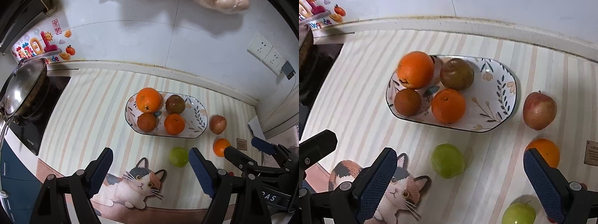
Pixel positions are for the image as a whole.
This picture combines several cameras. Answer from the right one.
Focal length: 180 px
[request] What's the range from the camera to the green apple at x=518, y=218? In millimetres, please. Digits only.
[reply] 214
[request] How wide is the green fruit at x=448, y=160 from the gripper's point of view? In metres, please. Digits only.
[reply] 0.055
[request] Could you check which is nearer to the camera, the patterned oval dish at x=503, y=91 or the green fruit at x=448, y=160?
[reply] green fruit
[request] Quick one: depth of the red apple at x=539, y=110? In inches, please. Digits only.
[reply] 10.2
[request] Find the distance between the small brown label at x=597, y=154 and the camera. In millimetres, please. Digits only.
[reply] 258
